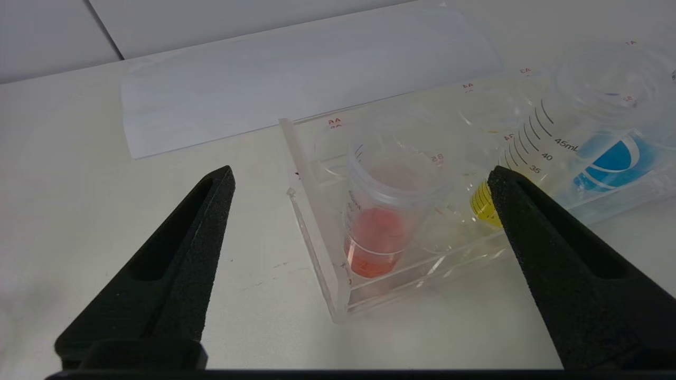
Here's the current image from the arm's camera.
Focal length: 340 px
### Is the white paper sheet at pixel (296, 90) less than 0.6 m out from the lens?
Yes.

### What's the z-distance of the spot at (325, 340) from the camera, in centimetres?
17.9 cm.

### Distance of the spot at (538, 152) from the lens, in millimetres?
129 mm.

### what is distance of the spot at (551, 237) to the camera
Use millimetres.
86 mm.

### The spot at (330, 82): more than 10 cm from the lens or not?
Yes.

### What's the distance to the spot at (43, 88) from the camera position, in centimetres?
26.9 cm.

